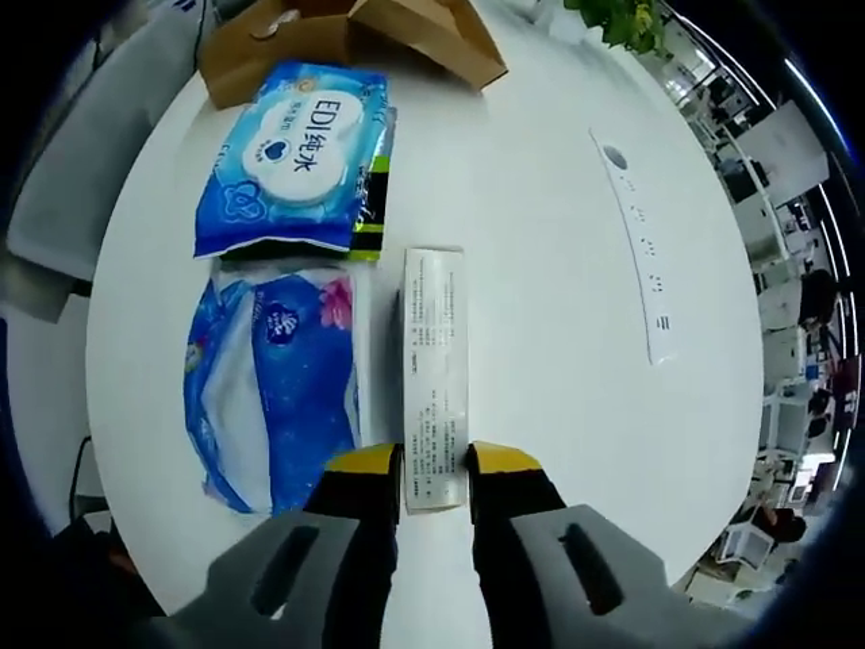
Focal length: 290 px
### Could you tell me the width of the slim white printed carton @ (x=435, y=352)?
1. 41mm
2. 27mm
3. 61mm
2. 27mm

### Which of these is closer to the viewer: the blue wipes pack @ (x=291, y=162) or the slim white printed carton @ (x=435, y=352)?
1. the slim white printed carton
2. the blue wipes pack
1. the slim white printed carton

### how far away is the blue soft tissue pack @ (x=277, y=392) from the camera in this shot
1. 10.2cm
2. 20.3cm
1. 10.2cm

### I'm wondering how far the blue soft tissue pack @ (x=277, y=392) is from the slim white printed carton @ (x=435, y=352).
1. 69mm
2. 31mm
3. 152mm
1. 69mm

